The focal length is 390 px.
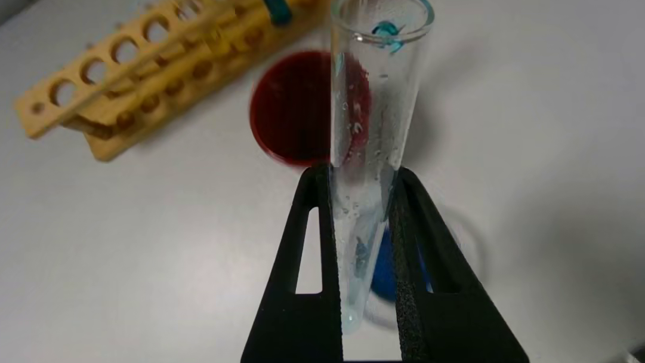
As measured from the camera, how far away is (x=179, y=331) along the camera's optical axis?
337 millimetres

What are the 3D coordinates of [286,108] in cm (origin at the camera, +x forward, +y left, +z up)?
(29.2, 2.7, 5.5)

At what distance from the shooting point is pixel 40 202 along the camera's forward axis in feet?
1.283

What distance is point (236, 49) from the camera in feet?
1.174

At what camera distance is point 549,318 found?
28.0 cm

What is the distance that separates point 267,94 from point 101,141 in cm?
20.5

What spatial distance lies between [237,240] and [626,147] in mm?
322

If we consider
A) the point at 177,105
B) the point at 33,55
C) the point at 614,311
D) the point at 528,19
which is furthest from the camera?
the point at 33,55

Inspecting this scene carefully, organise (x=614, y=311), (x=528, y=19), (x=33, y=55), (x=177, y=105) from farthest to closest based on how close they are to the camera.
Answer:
(x=33, y=55) → (x=177, y=105) → (x=528, y=19) → (x=614, y=311)

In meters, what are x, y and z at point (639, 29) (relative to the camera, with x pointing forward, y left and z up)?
(0.303, -0.253, 0.121)

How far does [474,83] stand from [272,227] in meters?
0.211

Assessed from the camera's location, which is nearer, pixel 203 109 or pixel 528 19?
pixel 528 19

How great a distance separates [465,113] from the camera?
0.320 metres

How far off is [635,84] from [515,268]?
172 millimetres

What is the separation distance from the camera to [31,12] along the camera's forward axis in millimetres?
439

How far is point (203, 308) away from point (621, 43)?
40.9cm

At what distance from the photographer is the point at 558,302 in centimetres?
28.1

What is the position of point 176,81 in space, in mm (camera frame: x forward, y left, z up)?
(367, 138, 95)

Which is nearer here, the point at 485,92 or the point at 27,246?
the point at 485,92

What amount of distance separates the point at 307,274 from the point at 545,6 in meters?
0.301

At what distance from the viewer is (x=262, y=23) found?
14.06 inches

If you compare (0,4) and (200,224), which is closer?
(200,224)

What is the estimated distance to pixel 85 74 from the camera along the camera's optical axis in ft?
0.985
